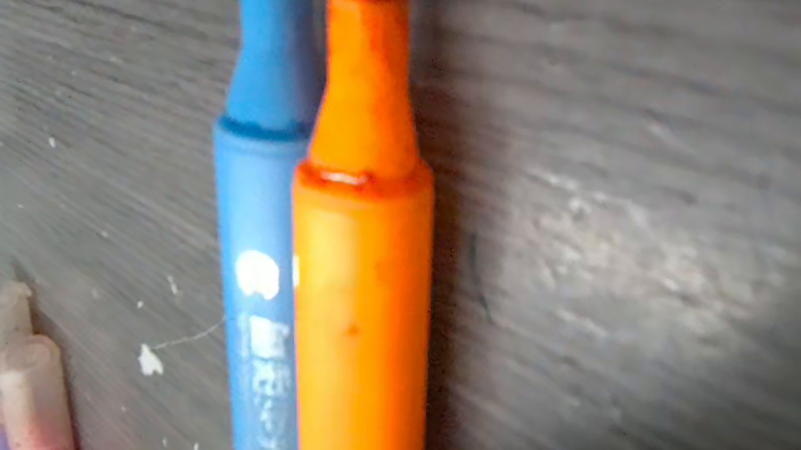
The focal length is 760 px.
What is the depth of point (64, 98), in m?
0.154
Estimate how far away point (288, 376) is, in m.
0.095
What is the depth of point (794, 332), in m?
0.062
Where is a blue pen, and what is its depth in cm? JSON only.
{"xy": [266, 127], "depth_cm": 8.5}
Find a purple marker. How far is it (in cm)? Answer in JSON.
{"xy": [0, 317], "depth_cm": 19.9}
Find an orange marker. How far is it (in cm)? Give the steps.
Position in the image: (365, 189)
Opposite edges: (296, 330), (427, 330)
Apparent span = 427 - 296 = 131 px
Real span ≈ 1.4 cm
Depth = focal length * real span / apparent span = 760 * 1.4 / 131 = 8.1 cm
